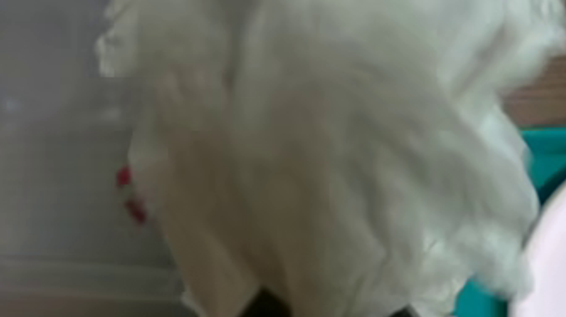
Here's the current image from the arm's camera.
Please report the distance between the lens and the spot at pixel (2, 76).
roughly 12.4 in

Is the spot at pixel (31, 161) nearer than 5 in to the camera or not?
no

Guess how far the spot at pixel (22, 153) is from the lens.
roughly 12.3 in

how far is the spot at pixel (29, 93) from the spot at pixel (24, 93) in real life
roughly 0.1 in

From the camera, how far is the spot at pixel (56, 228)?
roughly 12.2 in

